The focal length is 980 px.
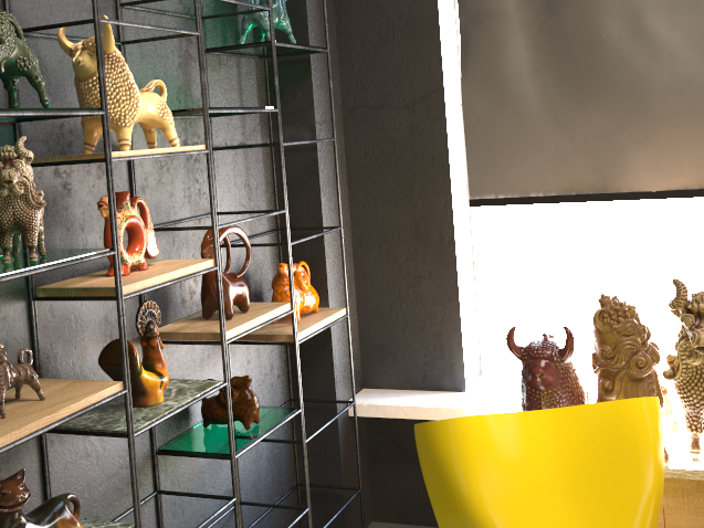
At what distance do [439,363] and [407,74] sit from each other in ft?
3.84

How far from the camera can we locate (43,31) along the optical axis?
8.15 ft

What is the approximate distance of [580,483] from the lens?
2.59m

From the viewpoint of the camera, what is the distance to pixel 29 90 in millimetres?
2431

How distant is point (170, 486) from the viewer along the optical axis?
307cm

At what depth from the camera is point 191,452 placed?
295 centimetres

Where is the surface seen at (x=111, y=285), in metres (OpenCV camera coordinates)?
(-0.59, 0.05, 2.40)

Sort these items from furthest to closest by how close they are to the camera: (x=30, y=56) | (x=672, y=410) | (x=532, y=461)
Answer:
(x=672, y=410), (x=532, y=461), (x=30, y=56)

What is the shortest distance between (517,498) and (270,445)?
139 centimetres

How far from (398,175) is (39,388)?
2053mm

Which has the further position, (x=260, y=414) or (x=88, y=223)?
(x=260, y=414)

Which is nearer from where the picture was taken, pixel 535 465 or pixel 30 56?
pixel 30 56

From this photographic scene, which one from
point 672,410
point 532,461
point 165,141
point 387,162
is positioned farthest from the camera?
point 387,162

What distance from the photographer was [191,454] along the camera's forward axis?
2939 millimetres

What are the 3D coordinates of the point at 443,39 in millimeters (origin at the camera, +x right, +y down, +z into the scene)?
(367, -895, 3853)

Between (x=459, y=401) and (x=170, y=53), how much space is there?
5.75ft

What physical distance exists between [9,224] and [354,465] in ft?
7.50

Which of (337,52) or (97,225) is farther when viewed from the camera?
(337,52)

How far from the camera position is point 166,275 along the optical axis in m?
2.56

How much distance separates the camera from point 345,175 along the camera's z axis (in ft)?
13.2

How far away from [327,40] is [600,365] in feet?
4.98

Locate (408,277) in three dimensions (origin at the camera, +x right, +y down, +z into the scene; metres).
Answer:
(0.23, 0.05, 4.01)

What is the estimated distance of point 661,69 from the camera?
3533mm
